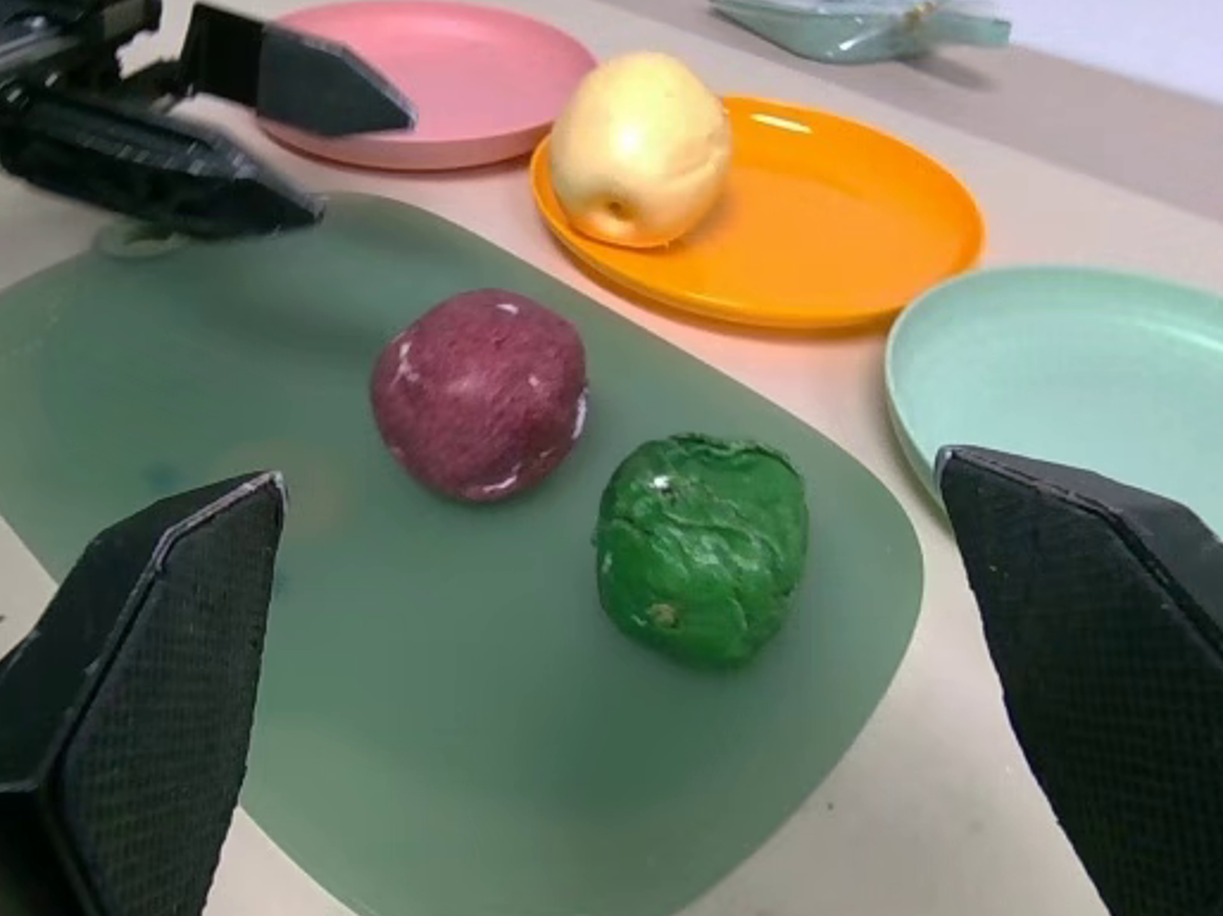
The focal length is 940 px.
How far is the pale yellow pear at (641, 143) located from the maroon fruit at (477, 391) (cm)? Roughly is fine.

Around 15 centimeters

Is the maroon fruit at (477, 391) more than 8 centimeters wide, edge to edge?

No

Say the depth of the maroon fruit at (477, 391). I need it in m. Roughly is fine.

Around 0.26 meters

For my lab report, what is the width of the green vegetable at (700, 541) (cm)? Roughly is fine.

Around 5 centimeters

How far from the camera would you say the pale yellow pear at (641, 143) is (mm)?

Around 362 millimeters

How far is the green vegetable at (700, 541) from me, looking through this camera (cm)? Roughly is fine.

Around 22 centimeters

